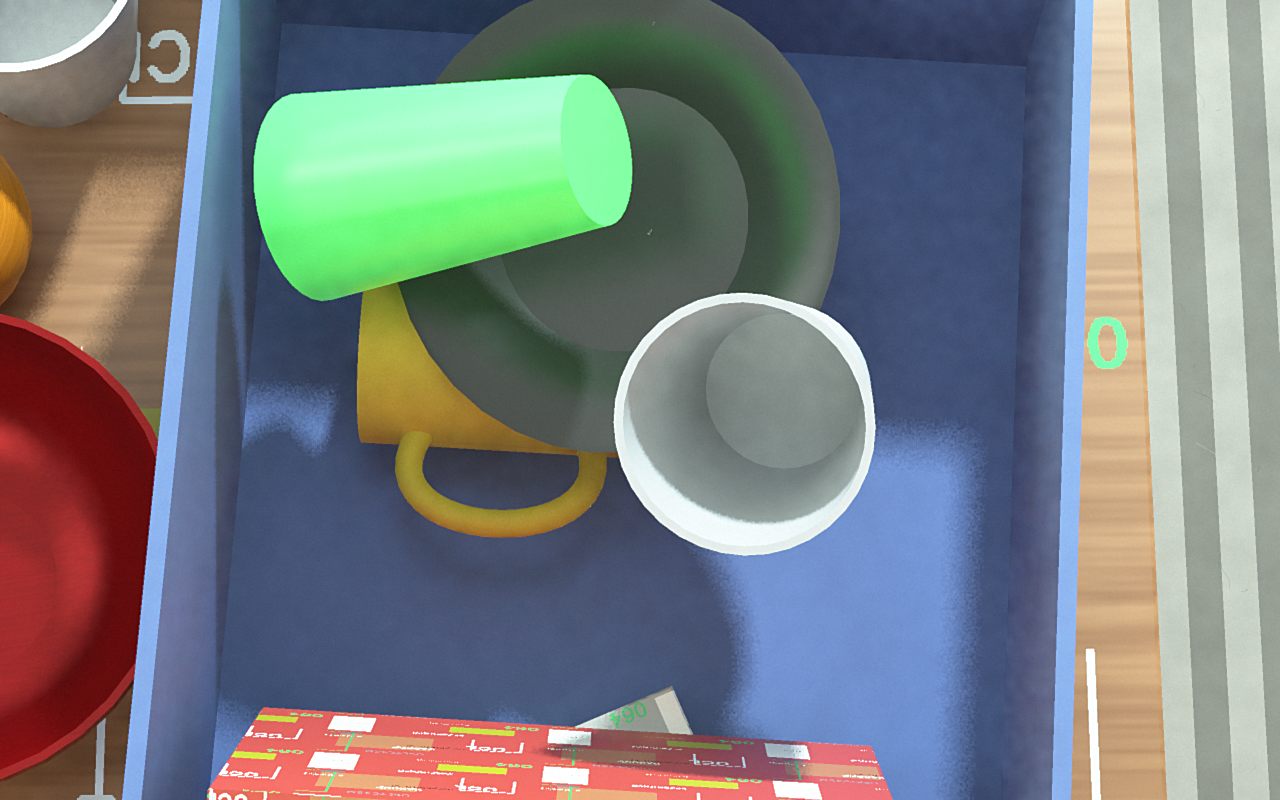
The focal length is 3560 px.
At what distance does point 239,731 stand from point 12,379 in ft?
0.51

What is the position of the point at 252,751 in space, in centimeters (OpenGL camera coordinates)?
(-12.8, -11.6, -117.8)

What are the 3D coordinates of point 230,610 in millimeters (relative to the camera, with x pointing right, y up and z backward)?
(-151, -78, -1314)

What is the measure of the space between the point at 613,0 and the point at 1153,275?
3.333 ft

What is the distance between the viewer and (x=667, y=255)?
1.25 metres

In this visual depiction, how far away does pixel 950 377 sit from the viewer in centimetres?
133.9

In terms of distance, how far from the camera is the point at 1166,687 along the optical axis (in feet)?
7.01

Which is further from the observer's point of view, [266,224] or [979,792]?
[979,792]

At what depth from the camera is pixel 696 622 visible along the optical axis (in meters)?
1.31

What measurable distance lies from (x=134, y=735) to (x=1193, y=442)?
1162 mm

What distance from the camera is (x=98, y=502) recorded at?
1.31 metres

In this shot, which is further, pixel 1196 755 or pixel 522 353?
pixel 1196 755

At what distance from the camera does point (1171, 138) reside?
2.23 m

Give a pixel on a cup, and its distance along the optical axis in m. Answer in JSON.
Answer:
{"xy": [434, 176], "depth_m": 1.187}

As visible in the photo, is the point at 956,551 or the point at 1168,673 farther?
the point at 1168,673

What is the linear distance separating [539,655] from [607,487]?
0.225 ft

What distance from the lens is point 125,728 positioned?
4.283 ft

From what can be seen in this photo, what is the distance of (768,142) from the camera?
1.23 m
